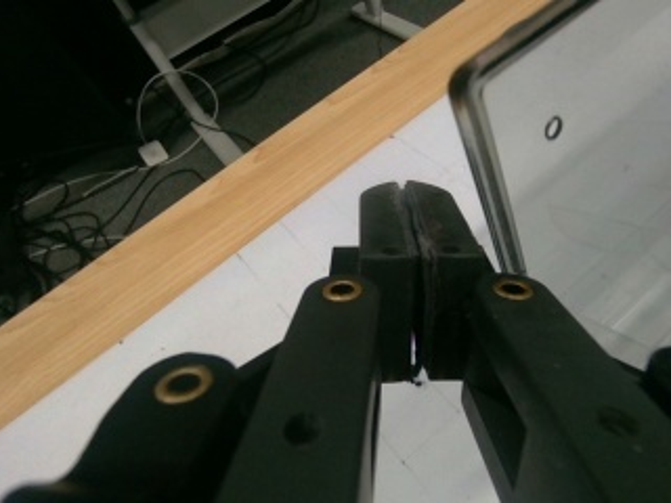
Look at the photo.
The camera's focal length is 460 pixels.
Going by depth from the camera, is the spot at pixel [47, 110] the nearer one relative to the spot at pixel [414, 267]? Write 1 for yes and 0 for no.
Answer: 0
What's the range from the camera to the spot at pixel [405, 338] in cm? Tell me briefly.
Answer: Somewhere near 8.7cm.
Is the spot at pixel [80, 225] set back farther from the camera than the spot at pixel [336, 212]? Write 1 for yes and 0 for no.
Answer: 1
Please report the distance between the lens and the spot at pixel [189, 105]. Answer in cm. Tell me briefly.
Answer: Roughly 147.3cm.
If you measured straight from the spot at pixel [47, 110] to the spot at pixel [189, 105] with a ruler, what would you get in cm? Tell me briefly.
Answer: Looks like 37.8cm.
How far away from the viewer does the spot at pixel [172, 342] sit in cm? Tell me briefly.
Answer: Around 25.1cm.
